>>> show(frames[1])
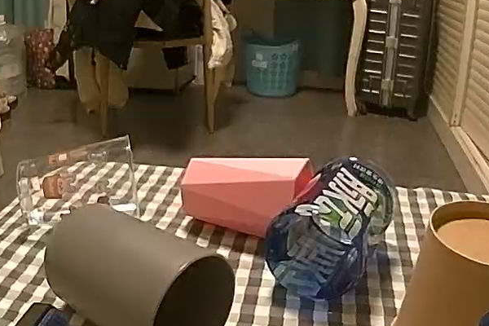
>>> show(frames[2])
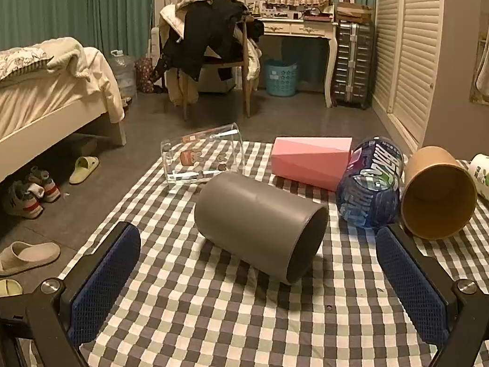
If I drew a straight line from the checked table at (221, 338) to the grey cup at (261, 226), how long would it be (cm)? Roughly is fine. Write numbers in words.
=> Nine centimetres
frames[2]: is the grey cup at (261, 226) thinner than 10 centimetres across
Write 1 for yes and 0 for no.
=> 1
